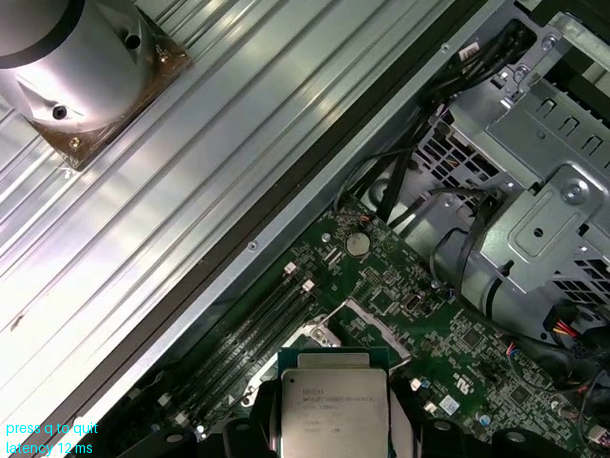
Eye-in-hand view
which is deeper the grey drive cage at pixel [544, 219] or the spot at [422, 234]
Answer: The spot at [422, 234].
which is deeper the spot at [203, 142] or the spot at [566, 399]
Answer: The spot at [203, 142].
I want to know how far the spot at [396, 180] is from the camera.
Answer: 33.9 cm.
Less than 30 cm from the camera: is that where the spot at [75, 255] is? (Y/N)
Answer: N.
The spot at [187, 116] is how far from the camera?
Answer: 37.4 cm.
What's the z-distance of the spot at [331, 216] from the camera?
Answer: 33.1 cm.
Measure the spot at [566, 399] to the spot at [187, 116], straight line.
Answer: 42.0 cm.
